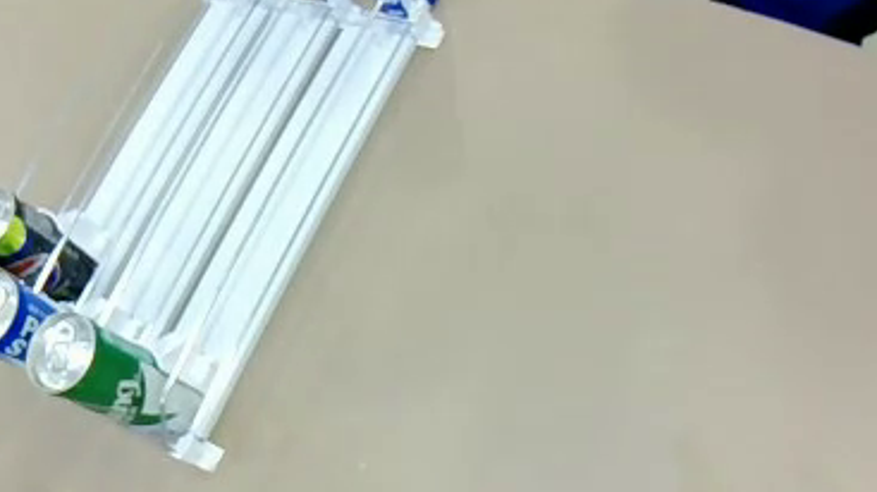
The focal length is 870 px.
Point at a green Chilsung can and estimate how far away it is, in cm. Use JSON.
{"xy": [80, 364], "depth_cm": 49.4}
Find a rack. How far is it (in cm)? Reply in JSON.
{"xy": [201, 204], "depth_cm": 67.5}
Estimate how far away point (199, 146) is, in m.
0.70
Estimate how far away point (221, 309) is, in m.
0.64
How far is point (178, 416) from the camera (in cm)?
59.2
